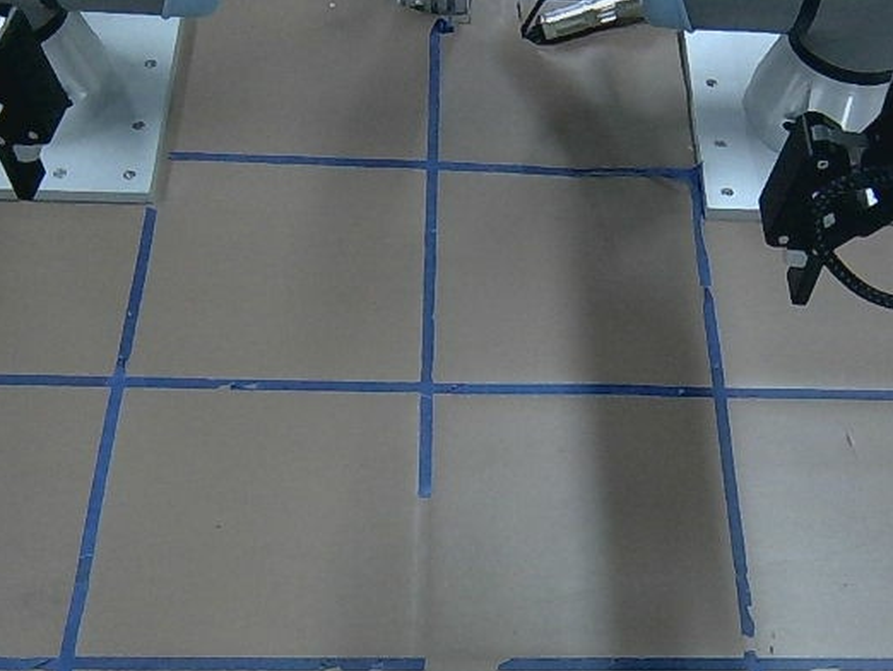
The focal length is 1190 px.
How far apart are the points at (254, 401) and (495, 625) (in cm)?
27.3
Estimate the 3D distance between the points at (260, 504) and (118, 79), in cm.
45.7
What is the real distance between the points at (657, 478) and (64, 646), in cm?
45.8
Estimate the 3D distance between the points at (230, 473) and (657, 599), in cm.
34.3
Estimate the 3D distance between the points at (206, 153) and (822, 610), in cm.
67.7
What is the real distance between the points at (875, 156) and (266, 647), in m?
0.540
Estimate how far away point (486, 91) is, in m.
1.148
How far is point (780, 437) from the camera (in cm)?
96.2
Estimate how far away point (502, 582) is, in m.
0.889
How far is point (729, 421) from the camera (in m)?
0.973
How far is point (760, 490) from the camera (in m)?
0.940
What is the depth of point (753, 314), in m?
1.030
